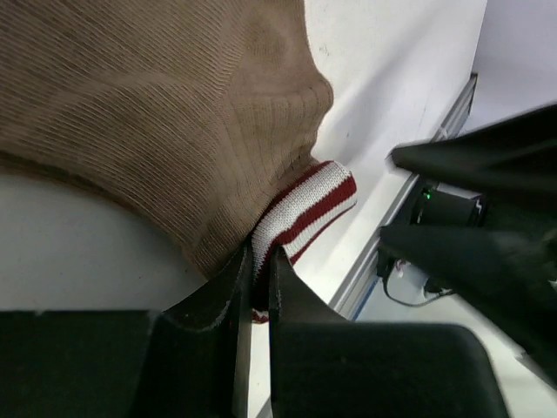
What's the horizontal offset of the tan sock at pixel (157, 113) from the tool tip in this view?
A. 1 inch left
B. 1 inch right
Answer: A. 1 inch left
